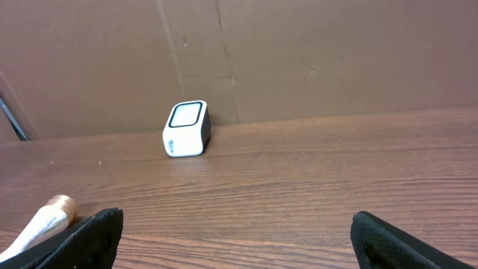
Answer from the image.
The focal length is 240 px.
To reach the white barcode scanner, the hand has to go left.
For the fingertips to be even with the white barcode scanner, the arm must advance 39.8 cm.
